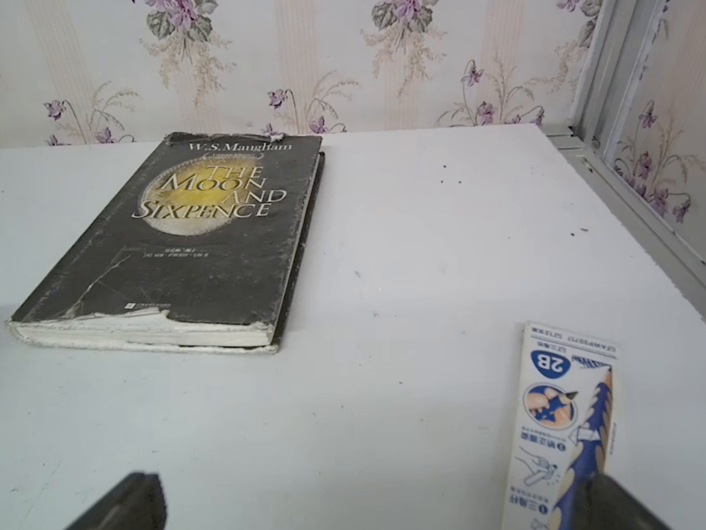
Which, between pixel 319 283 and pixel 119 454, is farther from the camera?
pixel 319 283

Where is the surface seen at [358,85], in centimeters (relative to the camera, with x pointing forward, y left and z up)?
(46.3, -0.7, 18.1)

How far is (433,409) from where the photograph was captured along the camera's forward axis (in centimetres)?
21.9

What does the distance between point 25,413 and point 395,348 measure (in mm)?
193

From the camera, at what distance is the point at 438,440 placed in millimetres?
207

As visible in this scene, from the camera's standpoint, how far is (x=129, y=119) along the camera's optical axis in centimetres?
46.7

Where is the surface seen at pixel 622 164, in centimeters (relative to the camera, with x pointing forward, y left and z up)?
(46.7, -29.5, 10.4)

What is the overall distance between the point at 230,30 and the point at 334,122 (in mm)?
135

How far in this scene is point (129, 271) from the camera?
27.1 cm

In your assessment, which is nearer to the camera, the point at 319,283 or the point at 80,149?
the point at 319,283

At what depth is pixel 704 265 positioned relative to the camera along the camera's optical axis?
0.361 metres

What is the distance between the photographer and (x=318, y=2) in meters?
0.417

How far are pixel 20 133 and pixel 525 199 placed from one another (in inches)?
20.45

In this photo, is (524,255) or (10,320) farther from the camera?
(524,255)

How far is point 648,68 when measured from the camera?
0.419 meters

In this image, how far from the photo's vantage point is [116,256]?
282 millimetres

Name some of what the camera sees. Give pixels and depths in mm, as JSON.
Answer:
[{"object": "slim printed pencil carton", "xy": [567, 434], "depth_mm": 189}, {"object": "black book", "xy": [192, 242], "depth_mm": 288}]

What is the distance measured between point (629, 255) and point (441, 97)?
0.859ft
